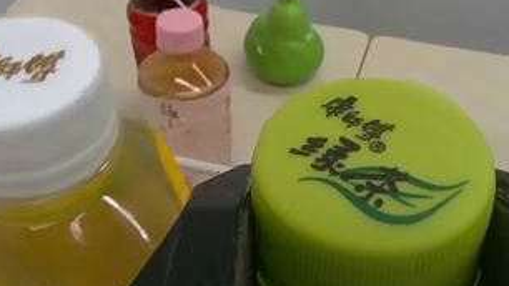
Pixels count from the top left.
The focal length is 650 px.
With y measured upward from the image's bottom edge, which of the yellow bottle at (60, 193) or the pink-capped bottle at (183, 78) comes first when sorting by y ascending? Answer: The yellow bottle
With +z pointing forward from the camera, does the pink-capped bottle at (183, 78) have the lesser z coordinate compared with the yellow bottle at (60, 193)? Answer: No
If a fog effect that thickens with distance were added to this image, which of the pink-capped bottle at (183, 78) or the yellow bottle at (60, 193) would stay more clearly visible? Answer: The yellow bottle
